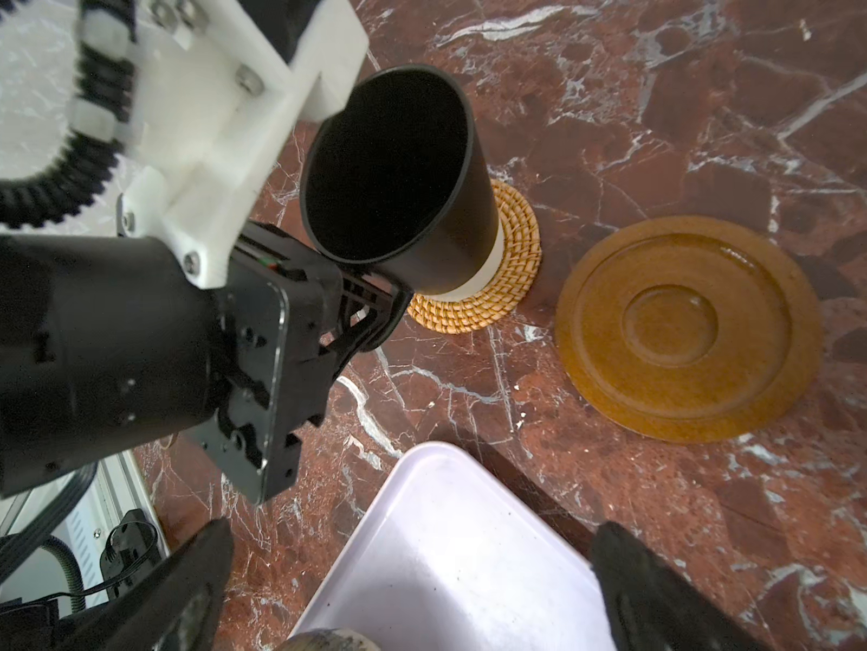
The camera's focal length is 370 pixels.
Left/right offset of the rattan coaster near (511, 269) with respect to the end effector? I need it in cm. right 7.0 cm
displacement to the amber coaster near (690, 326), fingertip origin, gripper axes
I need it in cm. right 14.6 cm, up 0.4 cm, forward 10.3 cm
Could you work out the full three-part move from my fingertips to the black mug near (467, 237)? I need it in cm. right 3.1 cm, up 4.6 cm, forward 10.8 cm
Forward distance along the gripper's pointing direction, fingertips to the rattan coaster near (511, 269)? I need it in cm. about 16.4 cm
